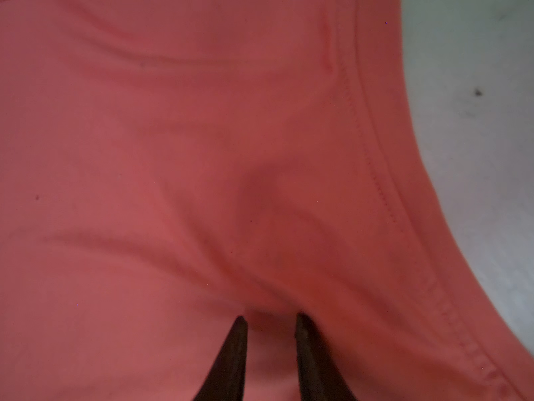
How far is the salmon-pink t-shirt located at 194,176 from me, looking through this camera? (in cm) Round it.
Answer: The salmon-pink t-shirt located at 194,176 lies at roughly 10 cm from the camera.
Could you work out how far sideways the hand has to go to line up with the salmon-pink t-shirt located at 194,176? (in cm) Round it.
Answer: To be in line with the salmon-pink t-shirt located at 194,176, the fingertips should slide 3 cm to the left.
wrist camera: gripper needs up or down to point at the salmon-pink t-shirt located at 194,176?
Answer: In the wrist camera image, pointing straight at the salmon-pink t-shirt located at 194,176 requires the gripper to move up.
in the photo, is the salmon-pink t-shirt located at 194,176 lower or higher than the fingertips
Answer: In the photo, the salmon-pink t-shirt located at 194,176 appears higher than the fingertips.
